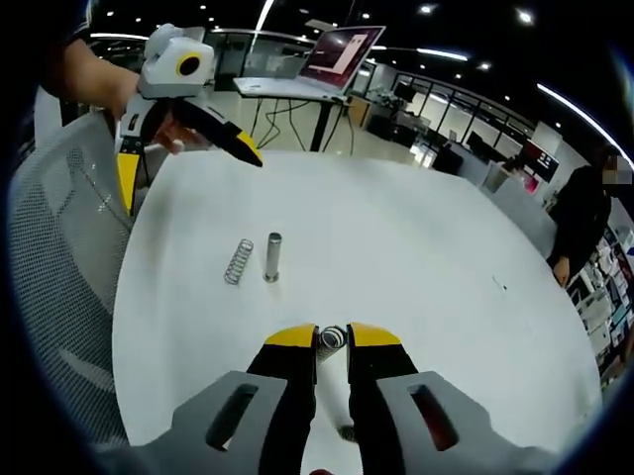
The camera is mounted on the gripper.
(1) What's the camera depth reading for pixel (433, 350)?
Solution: 0.184 meters
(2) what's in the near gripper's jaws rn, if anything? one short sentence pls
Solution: It's gripping a small, round, shiny metal part between its yellow-tipped fingers.
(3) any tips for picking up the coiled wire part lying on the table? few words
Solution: Grip gently, don't crush the coils.
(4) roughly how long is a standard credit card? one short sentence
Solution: A standard credit card is about 85.6 mm long.
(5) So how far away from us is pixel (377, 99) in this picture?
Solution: 4.312 meters
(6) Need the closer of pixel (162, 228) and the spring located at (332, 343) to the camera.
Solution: the spring located at (332, 343)
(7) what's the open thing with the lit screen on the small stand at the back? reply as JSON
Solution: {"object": "laptop"}
